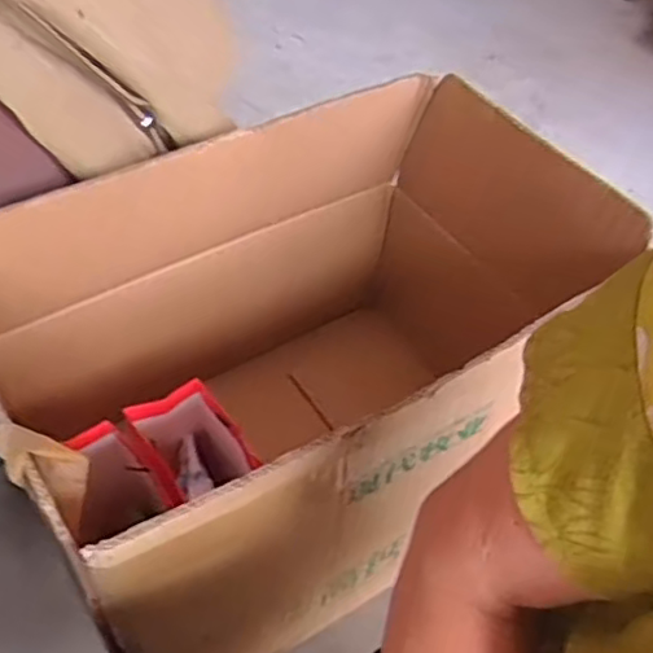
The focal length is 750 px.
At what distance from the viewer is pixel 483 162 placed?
32.78 inches

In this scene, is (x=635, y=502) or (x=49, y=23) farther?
(x=49, y=23)

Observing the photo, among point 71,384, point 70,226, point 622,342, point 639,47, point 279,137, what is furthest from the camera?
point 639,47

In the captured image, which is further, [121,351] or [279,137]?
[121,351]

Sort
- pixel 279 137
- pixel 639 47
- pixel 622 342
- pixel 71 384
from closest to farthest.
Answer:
pixel 622 342
pixel 279 137
pixel 71 384
pixel 639 47

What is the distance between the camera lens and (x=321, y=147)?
33.40 inches

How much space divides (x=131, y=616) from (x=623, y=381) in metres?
0.41

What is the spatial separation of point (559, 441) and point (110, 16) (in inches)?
23.35

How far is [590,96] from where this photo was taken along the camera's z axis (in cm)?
155.1

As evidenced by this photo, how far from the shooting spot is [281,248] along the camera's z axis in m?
0.94

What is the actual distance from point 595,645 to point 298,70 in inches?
53.99

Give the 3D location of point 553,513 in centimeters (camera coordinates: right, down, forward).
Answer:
(8.4, 7.0, 28.0)

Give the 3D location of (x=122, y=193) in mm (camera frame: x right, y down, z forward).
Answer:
(-194, -125, 705)

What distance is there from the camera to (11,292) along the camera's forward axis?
73.2 cm

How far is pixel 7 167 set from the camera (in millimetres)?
655

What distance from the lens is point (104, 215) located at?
71.8cm

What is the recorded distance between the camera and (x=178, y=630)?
589 millimetres

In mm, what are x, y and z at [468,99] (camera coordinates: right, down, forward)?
(147, -237, 798)

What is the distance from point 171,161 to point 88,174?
78 millimetres

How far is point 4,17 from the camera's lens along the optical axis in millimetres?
635

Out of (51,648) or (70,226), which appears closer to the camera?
(70,226)

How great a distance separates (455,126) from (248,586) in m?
0.53

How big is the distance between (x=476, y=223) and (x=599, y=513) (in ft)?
2.17
